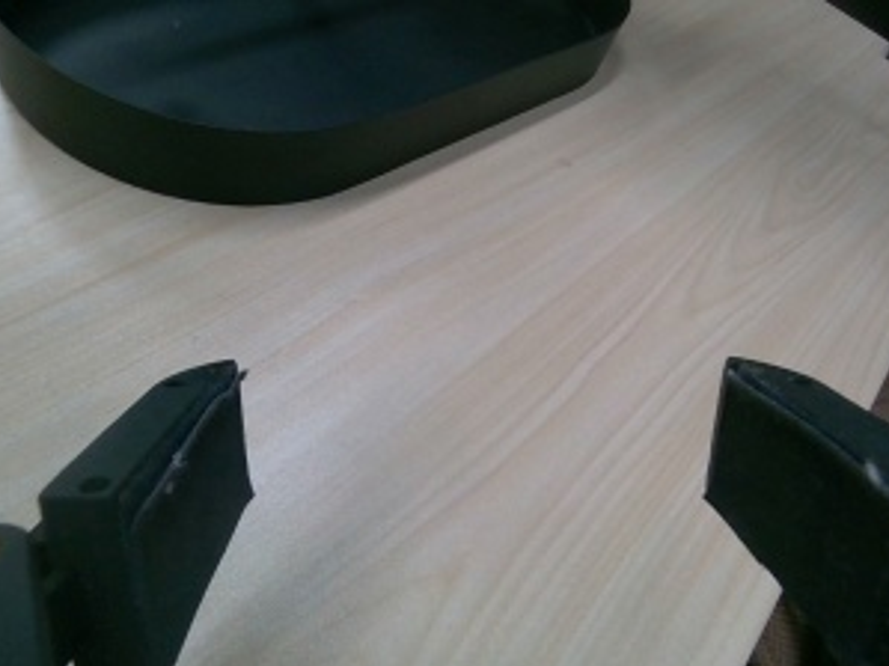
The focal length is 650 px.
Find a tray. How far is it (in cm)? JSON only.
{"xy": [224, 99], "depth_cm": 23.1}
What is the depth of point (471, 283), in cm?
21.7
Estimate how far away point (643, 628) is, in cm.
16.6
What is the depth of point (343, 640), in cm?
14.4
